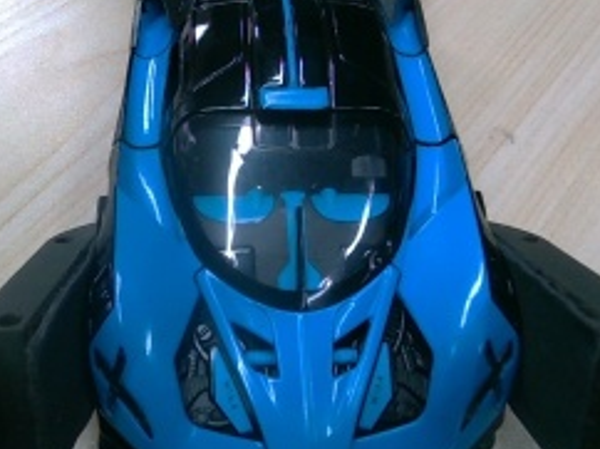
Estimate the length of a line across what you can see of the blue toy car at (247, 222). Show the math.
Physical size ≈ 5.9 cm
Edges: (100, 222), (484, 222)
Apparent size = 484 - 100 = 384 px
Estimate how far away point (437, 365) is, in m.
0.07
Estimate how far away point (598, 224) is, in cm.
11.8
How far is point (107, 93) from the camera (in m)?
0.14
